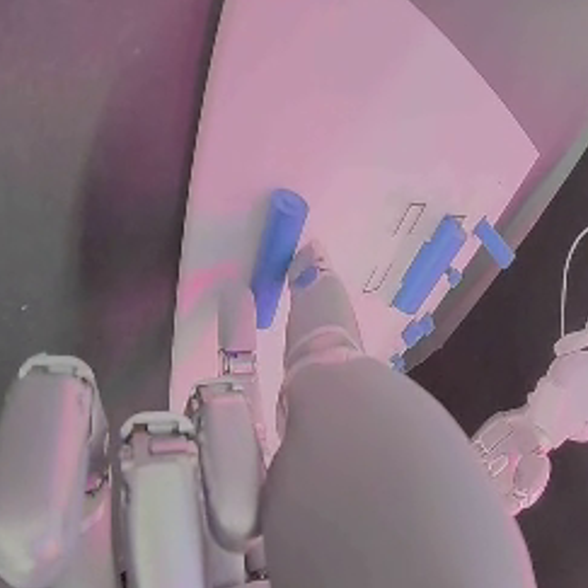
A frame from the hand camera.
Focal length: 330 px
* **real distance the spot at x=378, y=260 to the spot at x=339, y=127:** 8.7 centimetres.
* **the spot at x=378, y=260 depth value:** 19.0 centimetres.
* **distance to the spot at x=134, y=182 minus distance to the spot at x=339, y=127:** -3.1 centimetres.
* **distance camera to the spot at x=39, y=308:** 8.3 centimetres.
